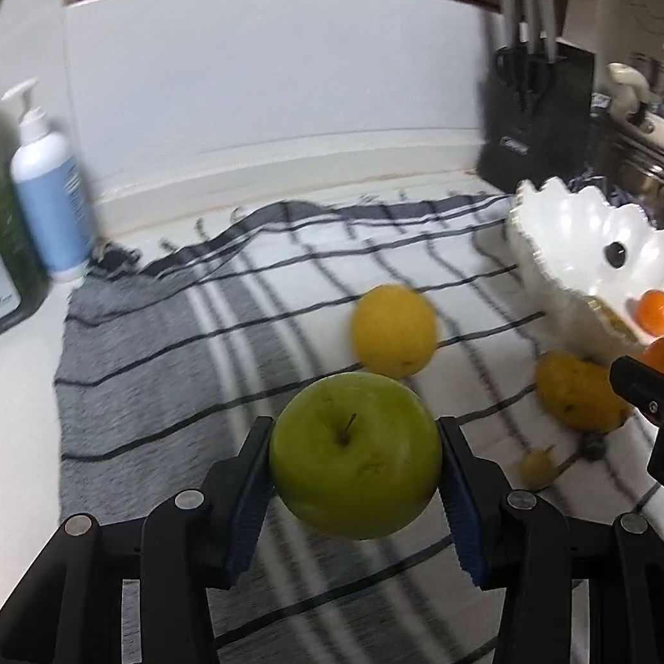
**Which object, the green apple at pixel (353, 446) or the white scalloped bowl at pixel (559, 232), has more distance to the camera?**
I think the white scalloped bowl.

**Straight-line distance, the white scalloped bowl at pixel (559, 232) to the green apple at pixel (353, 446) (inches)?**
Estimated: 15.1 in.

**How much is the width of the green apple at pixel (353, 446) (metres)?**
0.044 m

